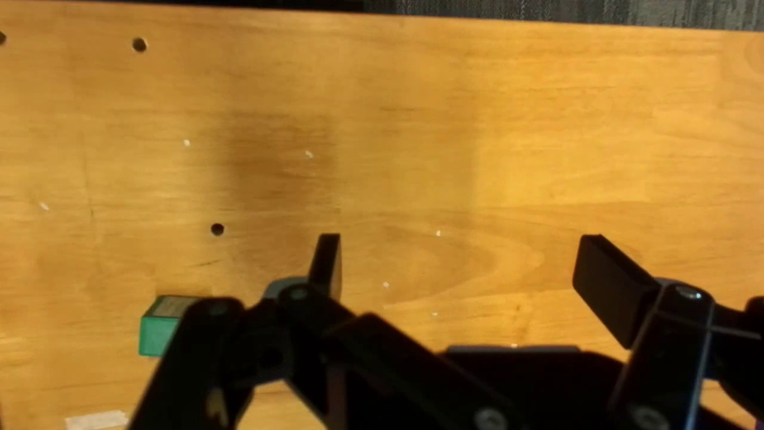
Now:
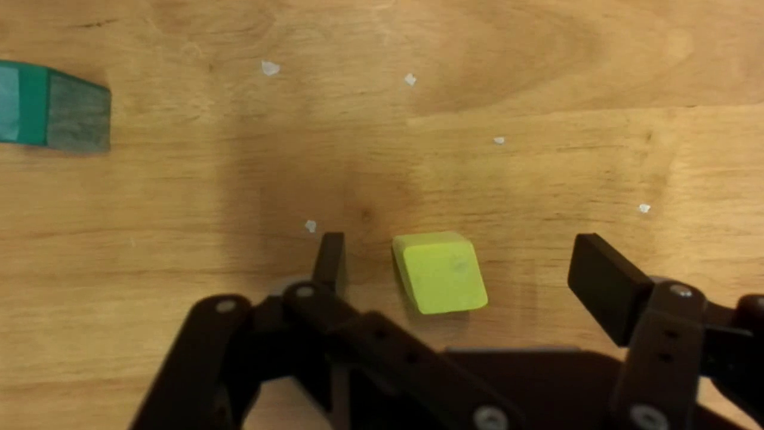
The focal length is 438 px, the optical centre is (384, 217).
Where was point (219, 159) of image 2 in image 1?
hidden
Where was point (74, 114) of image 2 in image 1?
hidden
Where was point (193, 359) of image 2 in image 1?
on the gripper
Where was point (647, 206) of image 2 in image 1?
hidden
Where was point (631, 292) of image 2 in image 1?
on the gripper
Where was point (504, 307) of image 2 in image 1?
hidden
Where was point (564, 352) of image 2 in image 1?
on the gripper
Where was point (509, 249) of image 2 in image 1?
hidden
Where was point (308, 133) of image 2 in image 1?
hidden
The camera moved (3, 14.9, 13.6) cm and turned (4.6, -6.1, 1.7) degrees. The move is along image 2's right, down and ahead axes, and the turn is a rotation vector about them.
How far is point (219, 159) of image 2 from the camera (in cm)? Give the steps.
Same point in image 1: hidden, so can't triangulate
Depth by eye ≈ 20.1 cm
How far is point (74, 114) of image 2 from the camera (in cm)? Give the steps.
Same point in image 1: hidden, so can't triangulate
Depth by eye ≈ 16.6 cm
